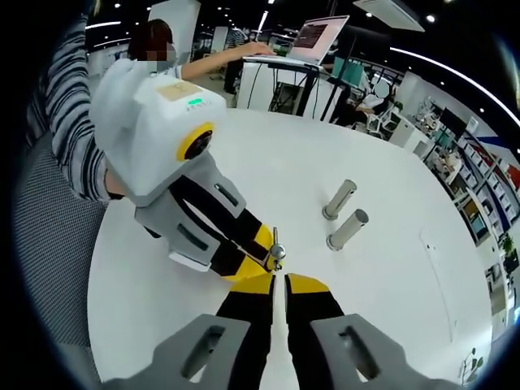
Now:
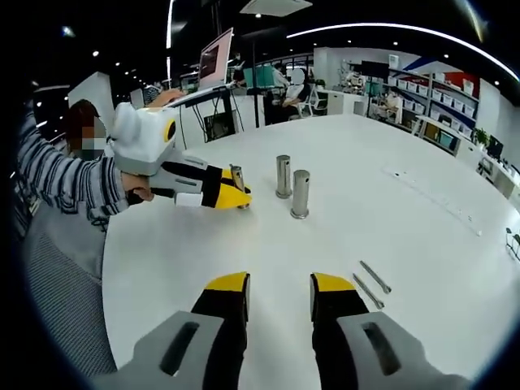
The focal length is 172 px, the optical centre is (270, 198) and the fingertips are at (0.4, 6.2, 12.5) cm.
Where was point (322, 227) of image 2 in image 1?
[347, 269]
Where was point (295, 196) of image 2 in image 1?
[342, 230]
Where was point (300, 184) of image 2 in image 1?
[355, 224]
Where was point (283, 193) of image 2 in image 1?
[329, 214]
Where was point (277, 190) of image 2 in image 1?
[325, 208]
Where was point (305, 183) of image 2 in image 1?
[360, 226]
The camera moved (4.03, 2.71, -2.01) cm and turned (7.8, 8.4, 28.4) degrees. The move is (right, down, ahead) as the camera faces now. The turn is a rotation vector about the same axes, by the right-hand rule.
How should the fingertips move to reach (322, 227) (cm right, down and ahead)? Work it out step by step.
In image 1: (347, 269)
Lens distortion: too large to triangulate
Estimated depth ≈ 21.7 cm
Right of the camera ≈ 6.9 cm
Down from the camera ≈ 3.8 cm
From the fingertips = (right, down, depth) - fingertips = (6.9, 3.8, 21.7) - (0.4, 6.2, 12.5) = (6.5, -2.4, 9.2) cm
Would closing now pinch that exact spot? no
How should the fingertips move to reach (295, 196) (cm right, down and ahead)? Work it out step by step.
In image 1: (342, 230)
Lens distortion: too large to triangulate
Estimated depth ≈ 21.6 cm
Right of the camera = (x - centre x) · depth / focal length = (295 - 270) · 21.6 / 172 = 3.1 cm
Down from the camera = (y - centre y) · depth / focal length = (196 - 198) · 21.6 / 172 = -0.3 cm
From the fingertips = (right, down, depth) - fingertips = (3.1, -0.3, 21.6) - (0.4, 6.2, 12.5) = (2.7, -6.5, 9.1) cm
Would closing now pinch that exact spot? no
